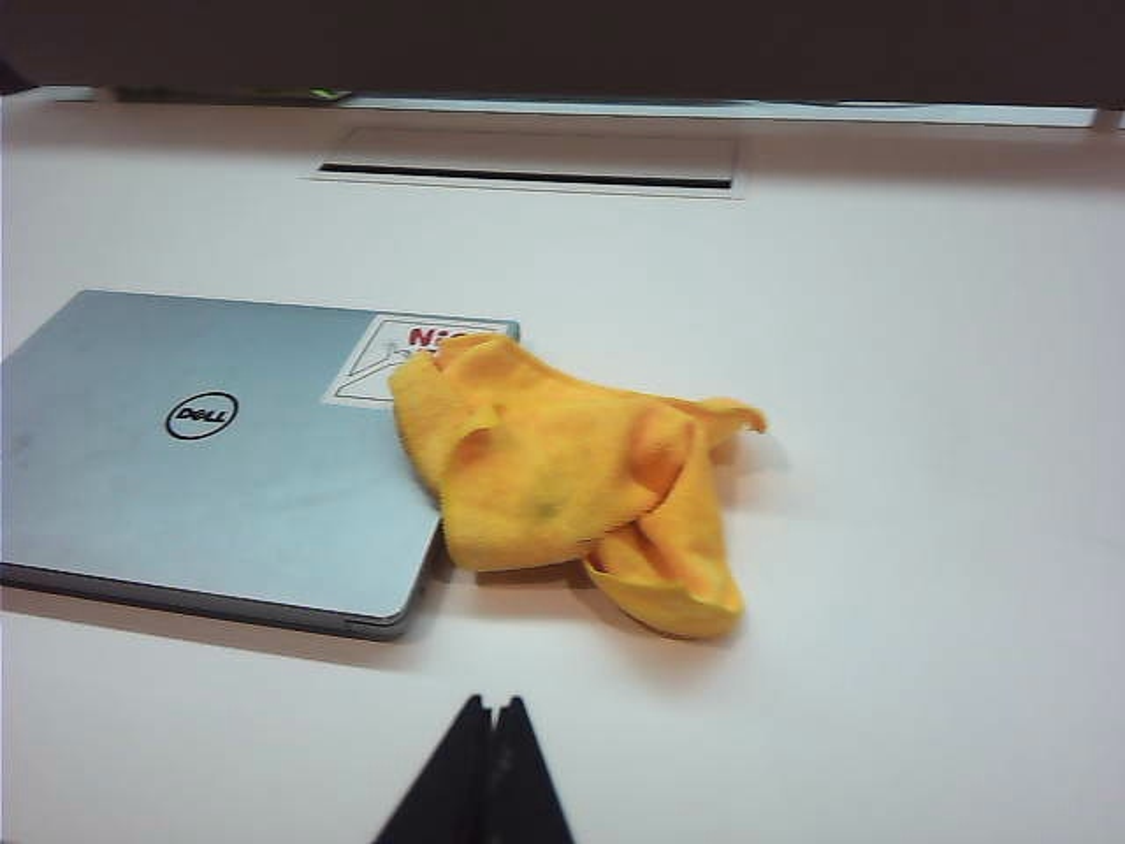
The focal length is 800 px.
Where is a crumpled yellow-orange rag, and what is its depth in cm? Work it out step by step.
Pixel: (563, 484)
Edges: (399, 434), (723, 524)
Size in the image = sqrt((723 - 399)^2 + (524 - 434)^2) = 336 px
Actual size: about 16.6 cm
Depth = focal length * actual size / size in the image = 800 * 16.6 / 336 = 39.5 cm
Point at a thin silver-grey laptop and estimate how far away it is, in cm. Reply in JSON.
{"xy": [213, 458], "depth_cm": 43.6}
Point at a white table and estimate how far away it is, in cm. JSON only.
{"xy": [914, 352], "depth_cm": 49.5}
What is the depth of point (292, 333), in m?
0.517
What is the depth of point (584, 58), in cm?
74.1
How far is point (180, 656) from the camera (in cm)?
36.9
